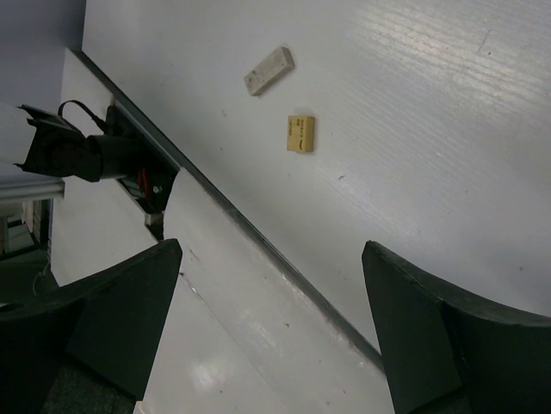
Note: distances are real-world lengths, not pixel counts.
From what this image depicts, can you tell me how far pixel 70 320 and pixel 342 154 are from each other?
0.249 meters

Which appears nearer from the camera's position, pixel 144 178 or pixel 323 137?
pixel 323 137

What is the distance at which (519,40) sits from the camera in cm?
20.2

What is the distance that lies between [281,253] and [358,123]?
6.11 inches

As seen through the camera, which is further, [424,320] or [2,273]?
[2,273]

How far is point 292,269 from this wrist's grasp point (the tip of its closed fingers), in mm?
208

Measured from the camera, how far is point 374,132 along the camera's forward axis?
0.270 meters

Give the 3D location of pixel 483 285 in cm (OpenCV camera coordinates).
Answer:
(14.1, 5.7, 23.6)

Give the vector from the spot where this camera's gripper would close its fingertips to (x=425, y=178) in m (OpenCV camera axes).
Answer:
(0.112, -0.039, 0.101)

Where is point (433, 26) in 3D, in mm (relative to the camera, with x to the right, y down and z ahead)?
(104, -123, 231)

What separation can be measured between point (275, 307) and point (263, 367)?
89mm

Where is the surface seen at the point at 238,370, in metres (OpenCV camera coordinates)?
(-0.059, 0.217, 0.440)

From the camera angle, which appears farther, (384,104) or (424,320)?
(384,104)

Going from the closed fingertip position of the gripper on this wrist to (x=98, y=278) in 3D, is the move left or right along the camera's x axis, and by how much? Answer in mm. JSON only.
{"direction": "left", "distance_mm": 48}

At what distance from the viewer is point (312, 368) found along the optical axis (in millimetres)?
348

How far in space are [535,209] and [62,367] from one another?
25.0 centimetres

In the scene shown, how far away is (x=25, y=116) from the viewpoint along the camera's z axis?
0.369 metres

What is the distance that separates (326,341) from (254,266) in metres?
0.111

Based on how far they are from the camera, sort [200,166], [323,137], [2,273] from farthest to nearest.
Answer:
[2,273], [200,166], [323,137]

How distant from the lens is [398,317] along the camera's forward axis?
0.103 m

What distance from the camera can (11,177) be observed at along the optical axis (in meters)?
0.688

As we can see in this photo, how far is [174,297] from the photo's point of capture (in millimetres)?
517

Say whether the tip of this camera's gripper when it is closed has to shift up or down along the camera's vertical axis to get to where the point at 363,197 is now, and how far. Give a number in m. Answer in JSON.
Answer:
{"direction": "up", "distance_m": 0.025}

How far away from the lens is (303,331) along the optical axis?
348 mm

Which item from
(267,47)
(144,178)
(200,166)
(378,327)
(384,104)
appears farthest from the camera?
(144,178)

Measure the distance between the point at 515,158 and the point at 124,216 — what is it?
563 mm

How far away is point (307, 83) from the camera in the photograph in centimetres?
30.3
